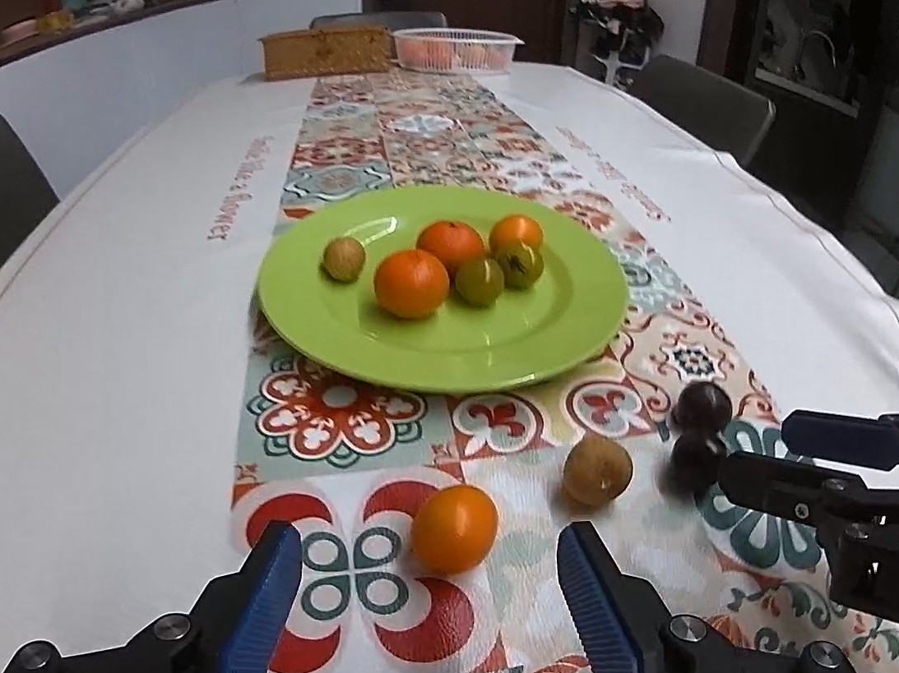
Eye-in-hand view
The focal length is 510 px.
If this photo were printed and then turned round through a full circle, which side would the small tan fruit seen at (597,471) be on, right or left? Answer: Right.
Splitting the image down the middle, would the left piece hold less or more of the small tan fruit seen at (597,471) than the right piece? Answer: Less.
